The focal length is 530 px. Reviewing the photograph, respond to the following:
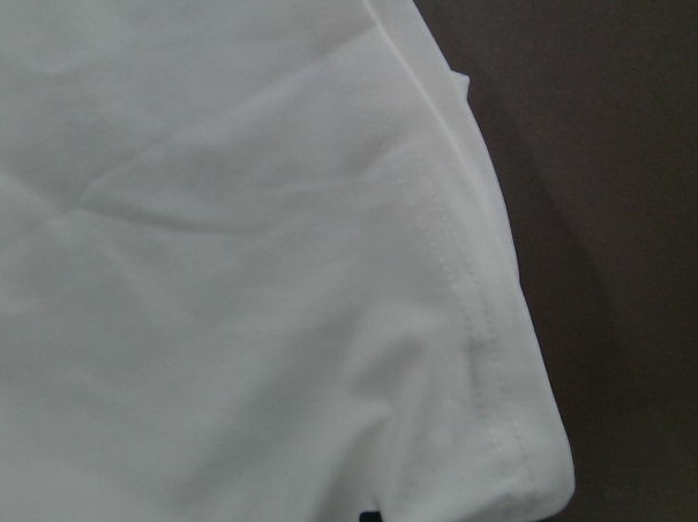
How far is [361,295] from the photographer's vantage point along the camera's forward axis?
0.167 metres

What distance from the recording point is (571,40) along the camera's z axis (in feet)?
0.555

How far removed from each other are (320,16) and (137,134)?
0.234ft

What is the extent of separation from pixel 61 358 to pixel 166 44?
0.359 feet

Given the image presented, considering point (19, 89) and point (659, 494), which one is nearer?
point (659, 494)

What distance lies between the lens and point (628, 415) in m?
0.162

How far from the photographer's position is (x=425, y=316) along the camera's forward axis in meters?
0.162

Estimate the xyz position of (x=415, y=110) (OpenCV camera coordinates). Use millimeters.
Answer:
(21, -48, 168)

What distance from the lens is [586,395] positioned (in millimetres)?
163

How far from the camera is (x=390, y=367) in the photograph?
16.3 centimetres

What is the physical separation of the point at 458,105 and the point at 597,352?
3.44 inches

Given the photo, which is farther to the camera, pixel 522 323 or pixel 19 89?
pixel 19 89

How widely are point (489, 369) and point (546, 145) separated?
7.2 centimetres

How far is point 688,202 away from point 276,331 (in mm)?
134

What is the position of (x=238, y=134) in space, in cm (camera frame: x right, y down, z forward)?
(-3.6, -4.1, 17.3)

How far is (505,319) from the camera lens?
159mm

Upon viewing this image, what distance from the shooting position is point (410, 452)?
157 mm

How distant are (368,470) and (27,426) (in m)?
0.112

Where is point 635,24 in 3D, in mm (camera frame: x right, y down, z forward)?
(91, -75, 168)

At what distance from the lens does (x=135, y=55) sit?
0.177 meters
